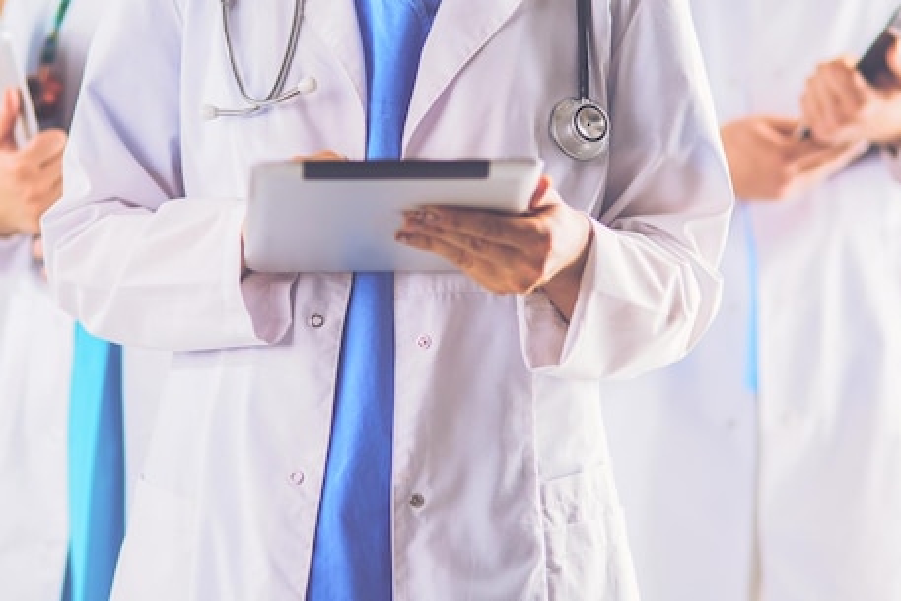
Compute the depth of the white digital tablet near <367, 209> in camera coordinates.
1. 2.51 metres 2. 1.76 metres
2. 1.76 metres
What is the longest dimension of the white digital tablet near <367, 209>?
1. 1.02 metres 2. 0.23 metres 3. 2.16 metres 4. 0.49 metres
2. 0.23 metres
